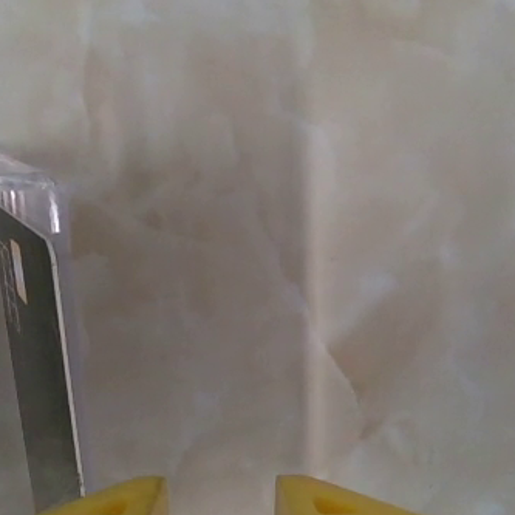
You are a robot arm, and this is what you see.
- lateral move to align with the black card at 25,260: Left 5 cm.
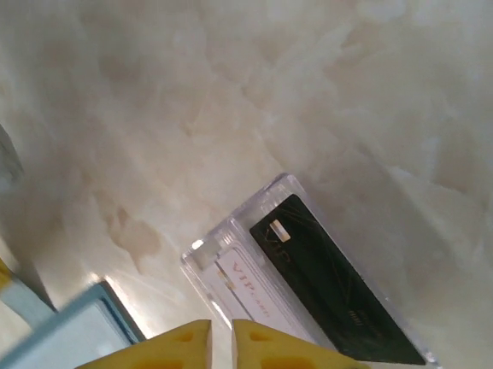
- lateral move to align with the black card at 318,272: Right 4 cm.
